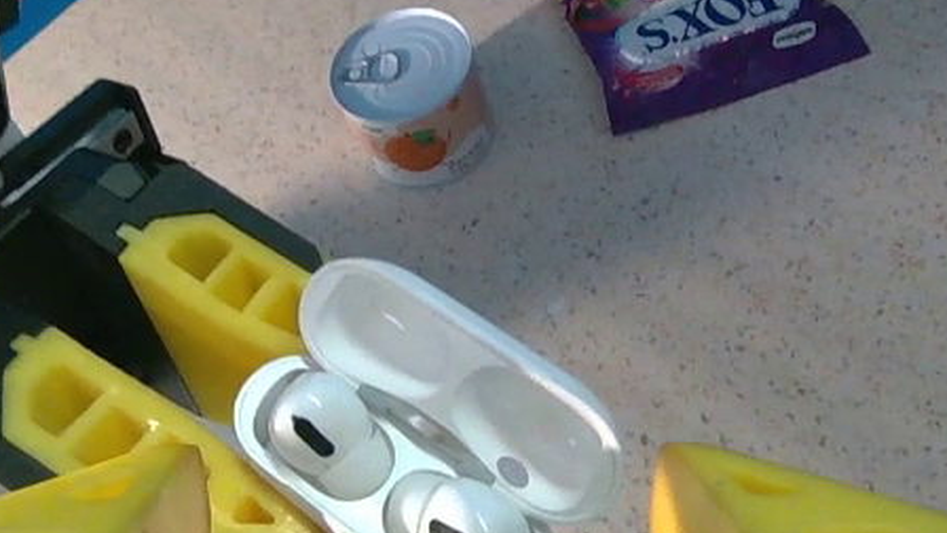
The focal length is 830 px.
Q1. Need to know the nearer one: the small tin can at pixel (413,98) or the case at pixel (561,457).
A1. case

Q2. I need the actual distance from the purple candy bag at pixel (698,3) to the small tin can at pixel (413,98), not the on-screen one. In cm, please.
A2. 15.7

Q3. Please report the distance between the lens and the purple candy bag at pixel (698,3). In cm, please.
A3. 42.5

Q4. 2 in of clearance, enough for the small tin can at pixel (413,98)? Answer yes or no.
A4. No.

